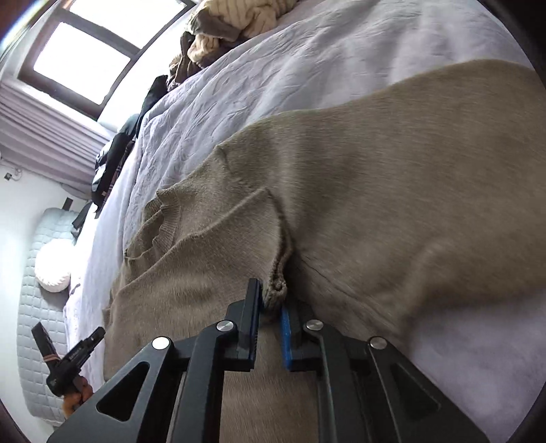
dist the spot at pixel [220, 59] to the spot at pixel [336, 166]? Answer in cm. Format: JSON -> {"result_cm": 35}
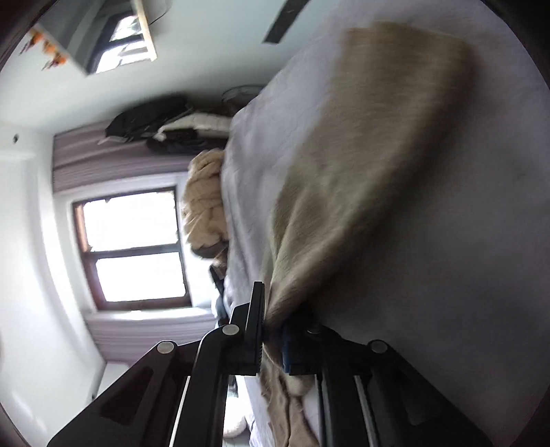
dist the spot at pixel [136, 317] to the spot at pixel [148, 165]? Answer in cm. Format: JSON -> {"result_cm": 159}
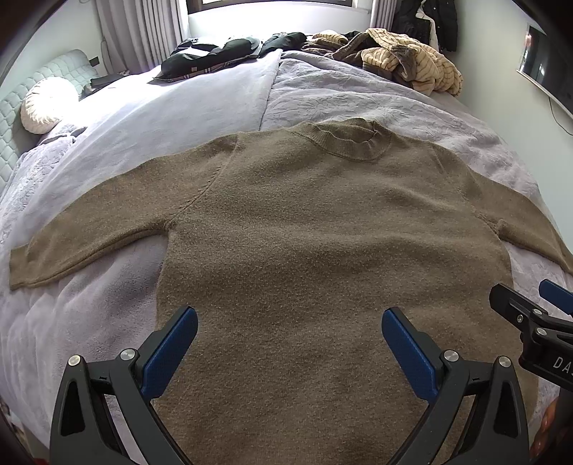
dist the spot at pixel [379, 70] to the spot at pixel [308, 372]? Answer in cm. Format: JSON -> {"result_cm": 77}
